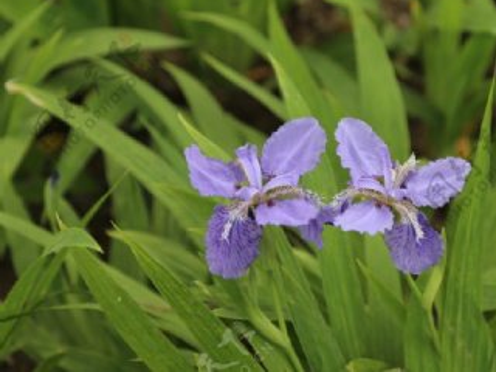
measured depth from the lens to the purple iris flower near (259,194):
866 millimetres
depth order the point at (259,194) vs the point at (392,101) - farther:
the point at (392,101)
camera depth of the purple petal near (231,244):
869 millimetres
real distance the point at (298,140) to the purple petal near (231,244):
70 millimetres
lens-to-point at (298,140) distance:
880 millimetres
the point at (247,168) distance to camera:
869 millimetres
